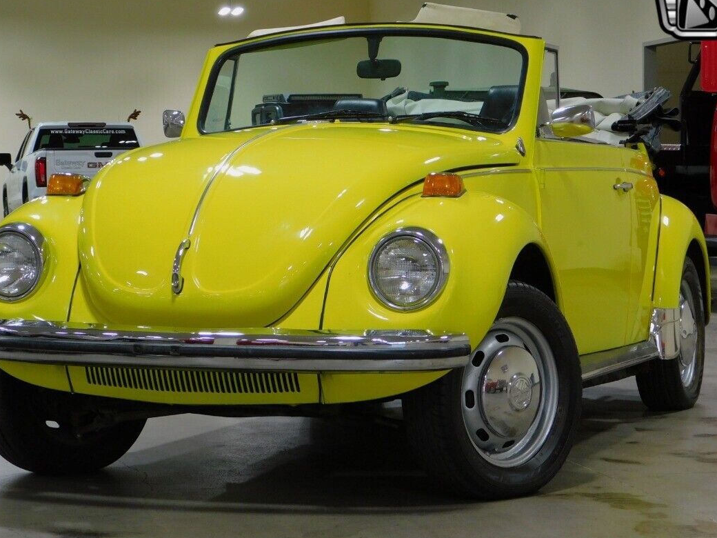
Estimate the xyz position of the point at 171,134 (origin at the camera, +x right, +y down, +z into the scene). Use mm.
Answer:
(-760, -544, 4882)

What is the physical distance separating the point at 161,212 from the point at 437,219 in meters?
0.84

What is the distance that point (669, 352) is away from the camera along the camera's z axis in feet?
16.1

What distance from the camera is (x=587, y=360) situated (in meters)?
4.32

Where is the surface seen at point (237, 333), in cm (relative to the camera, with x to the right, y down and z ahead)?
(-33, 17, 324)

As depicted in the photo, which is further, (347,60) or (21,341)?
(347,60)

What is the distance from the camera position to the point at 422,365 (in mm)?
3185

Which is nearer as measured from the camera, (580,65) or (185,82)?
(580,65)

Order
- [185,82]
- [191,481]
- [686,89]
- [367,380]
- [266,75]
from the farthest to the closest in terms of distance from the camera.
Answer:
[185,82] > [686,89] > [266,75] > [191,481] > [367,380]

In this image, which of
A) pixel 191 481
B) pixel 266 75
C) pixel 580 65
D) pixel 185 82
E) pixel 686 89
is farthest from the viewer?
pixel 185 82

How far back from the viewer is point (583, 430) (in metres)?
4.84

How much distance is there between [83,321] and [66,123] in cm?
1449

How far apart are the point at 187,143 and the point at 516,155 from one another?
1094 mm

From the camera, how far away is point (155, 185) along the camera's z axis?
3688mm

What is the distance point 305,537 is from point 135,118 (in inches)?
809

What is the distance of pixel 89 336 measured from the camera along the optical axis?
3360 millimetres

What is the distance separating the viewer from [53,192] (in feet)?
13.0

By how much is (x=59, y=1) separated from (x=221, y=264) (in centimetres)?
2144

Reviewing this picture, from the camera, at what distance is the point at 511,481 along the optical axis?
11.8ft

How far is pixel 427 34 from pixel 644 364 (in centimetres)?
170

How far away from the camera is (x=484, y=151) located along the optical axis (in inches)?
154

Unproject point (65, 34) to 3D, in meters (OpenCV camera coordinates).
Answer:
(-5.74, -4.59, 23.51)
